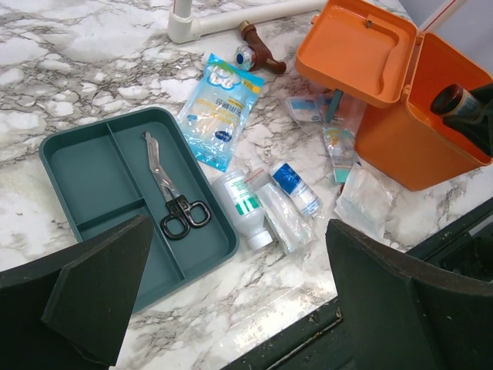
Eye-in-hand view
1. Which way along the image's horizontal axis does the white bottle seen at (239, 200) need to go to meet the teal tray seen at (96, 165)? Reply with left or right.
left
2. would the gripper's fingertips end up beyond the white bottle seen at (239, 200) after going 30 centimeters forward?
Yes.
